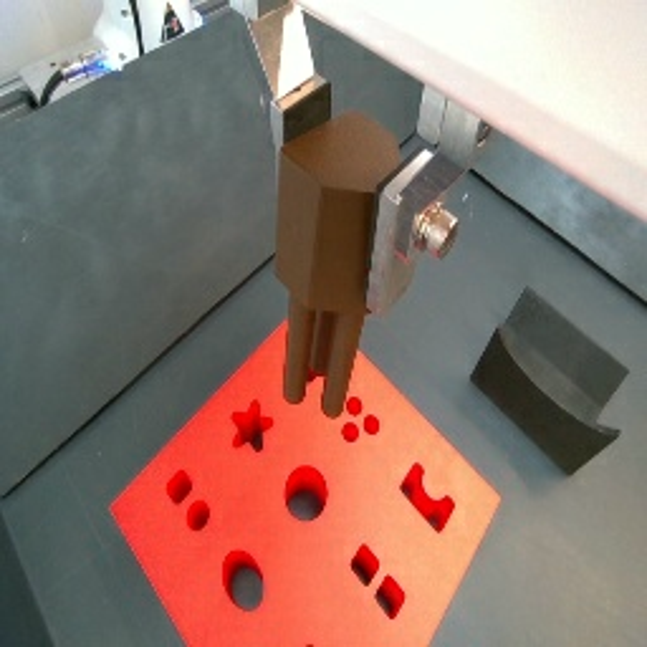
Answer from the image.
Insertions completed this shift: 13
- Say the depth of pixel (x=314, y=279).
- 14.1 cm.
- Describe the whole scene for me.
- A metal gripper is holding a brown peg piece with round prongs pointing down above a red board with variously shaped holes. A dark block with a curved, scooped-out face sits on the grey surface to the right. Grey panels stand around the work area, and some white equipment is visible at the top left.
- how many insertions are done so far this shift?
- 13 insertions
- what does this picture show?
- A robot gripper holding a brown pronged piece over a red board with shaped cutouts, with a dark curved block off to the side.
